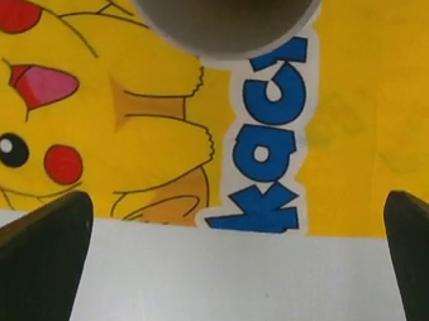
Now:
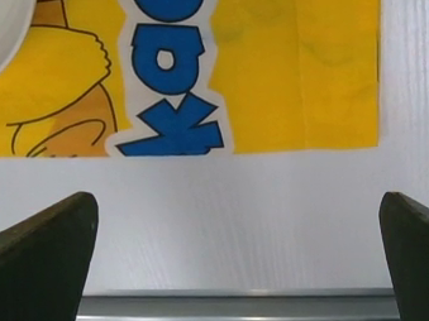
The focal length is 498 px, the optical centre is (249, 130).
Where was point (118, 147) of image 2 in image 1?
[206, 219]
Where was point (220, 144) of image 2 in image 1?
[296, 226]
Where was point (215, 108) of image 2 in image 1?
[297, 196]
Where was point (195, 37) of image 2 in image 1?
[290, 139]
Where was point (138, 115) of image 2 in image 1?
[229, 195]
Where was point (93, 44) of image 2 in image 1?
[202, 135]
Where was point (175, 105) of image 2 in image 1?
[262, 190]
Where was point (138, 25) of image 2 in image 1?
[244, 125]
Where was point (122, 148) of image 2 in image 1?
[209, 221]
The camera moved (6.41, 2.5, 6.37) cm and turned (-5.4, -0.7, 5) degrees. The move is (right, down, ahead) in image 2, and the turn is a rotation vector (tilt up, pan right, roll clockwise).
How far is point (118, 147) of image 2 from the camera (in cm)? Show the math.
Same point in image 1: (206, 219)
Lens distortion: small
Without the rotation = (206, 219) rotated by (5.4, 0.7, -5) degrees = (218, 174)
Parallax in x = 218 − 118 = 100 px
Pixels from centre = 218 − 249 = -31 px
Depth = (focal length × move right − pixels from centre × move ahead) ÷ parallax = (498 × 6.41 − (-31) × 6.37) ÷ 100 = (3192.18 − (-197.47)) ÷ 100 = 3389.65 ÷ 100 = 33.9 cm
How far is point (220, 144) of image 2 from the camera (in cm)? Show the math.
Same point in image 1: (296, 226)
Lens distortion: small
Without the rotation = (296, 226) rotated by (5.4, 0.7, -5) degrees = (308, 174)
Parallax in x = 308 − 220 = 88 px
Pixels from centre = 308 − 249 = 59 px
Depth = (focal length × move right − pixels from centre × move ahead) ÷ parallax = (498 × 6.41 − 59 × 6.37) ÷ 88 = (3192.18 − 375.83) ÷ 88 = 2816.35 ÷ 88 = 32.0 cm
